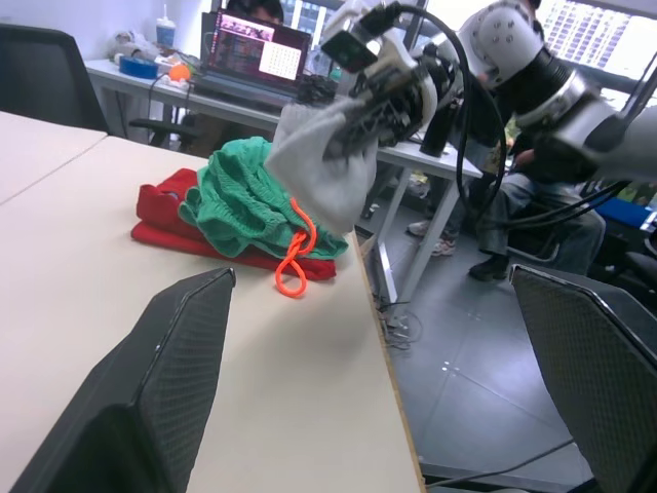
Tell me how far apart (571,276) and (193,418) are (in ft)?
0.26

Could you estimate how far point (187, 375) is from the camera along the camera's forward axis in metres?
0.07

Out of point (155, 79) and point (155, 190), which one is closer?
point (155, 190)

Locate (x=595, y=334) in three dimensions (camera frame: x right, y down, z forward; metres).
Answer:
(0.047, 0.015, 0.070)

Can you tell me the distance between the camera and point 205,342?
0.08m

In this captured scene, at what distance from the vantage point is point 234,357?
30.4 cm

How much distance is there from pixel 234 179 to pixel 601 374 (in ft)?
1.36

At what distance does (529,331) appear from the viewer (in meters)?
0.09

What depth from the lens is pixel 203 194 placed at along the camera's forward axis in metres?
0.42

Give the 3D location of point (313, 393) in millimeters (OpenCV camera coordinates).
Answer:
(-11, 107, 296)

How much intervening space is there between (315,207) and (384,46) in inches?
5.23

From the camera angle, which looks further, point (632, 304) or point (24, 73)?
point (24, 73)

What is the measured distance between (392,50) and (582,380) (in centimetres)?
28.5

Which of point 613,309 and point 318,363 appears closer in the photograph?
point 613,309

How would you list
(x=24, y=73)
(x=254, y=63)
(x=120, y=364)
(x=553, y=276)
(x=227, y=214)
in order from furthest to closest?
1. (x=254, y=63)
2. (x=24, y=73)
3. (x=227, y=214)
4. (x=553, y=276)
5. (x=120, y=364)

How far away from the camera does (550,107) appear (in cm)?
33.8

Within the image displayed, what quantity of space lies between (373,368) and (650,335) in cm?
29.0

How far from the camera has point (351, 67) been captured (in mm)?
320

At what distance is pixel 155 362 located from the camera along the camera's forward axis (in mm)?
61

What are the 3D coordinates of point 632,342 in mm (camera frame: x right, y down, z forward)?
(48, 15, 63)

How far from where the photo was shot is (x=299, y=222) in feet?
1.49

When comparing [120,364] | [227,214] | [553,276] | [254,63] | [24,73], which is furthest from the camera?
[254,63]

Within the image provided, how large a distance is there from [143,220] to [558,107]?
413 mm
